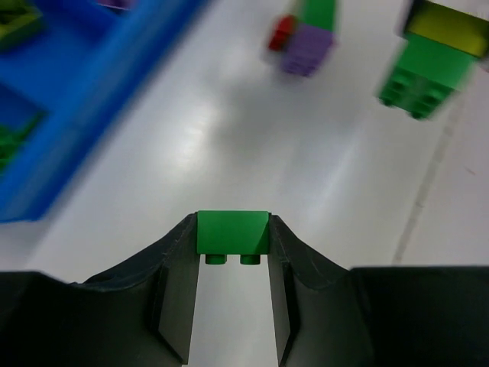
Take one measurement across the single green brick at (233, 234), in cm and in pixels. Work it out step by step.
True size ≈ 2.0 cm
Opposite edges: (233, 210), (233, 254)
Size in the image = 254 − 210 = 44 px
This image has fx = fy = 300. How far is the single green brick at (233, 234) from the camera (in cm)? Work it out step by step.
Depth = focal length × true size ÷ size in the image = 300 × 2.0 ÷ 44 = 13.6 cm
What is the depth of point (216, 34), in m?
0.292
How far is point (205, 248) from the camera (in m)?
0.132
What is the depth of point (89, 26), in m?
0.250
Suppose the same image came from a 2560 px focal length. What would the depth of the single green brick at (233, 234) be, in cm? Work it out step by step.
Depth = focal length × true size ÷ size in the image = 2560 × 2.0 ÷ 44 = 116.4 cm
